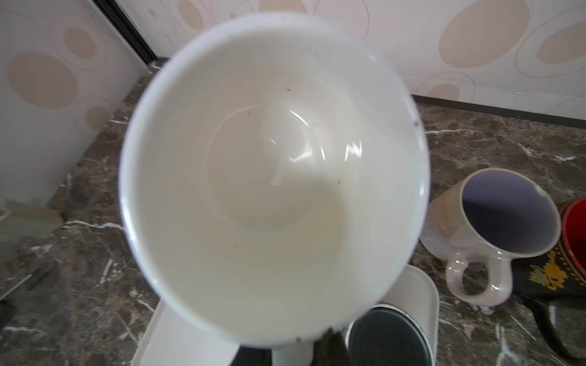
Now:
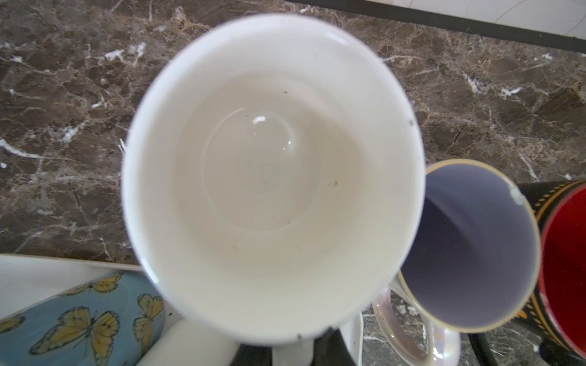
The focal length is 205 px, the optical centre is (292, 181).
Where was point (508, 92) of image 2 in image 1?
[562, 159]
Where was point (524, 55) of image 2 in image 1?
[574, 134]
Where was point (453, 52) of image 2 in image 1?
[507, 129]
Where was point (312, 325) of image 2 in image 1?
moved
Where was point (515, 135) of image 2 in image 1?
[574, 190]
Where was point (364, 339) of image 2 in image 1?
[440, 321]
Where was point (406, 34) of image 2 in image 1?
[468, 117]
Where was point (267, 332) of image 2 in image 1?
moved
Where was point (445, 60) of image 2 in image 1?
[501, 134]
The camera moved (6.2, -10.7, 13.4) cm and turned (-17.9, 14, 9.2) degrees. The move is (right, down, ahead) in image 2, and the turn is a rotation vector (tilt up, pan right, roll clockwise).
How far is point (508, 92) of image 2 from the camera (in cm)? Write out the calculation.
Same point in image 1: (562, 159)
Lens distortion: small
Without the rotation = (562, 159) rotated by (17.9, -14, -9.2) degrees = (465, 69)
Shift in x = 465 - 508 = -43 px
Pixels from centre = 465 - 292 = 173 px
Depth = (focal length × move right - pixels from centre × move ahead) / shift = (205 × 6.2 - 173 × 13.4) / (-43) = (1271 - 2318.2) / (-43) = -1047.2 / (-43) = 24.4 cm
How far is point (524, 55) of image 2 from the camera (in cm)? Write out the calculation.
Same point in image 1: (574, 134)
Lens distortion: small, but non-square pixels can throw off triangulation
Estimated depth ≈ 25.6 cm
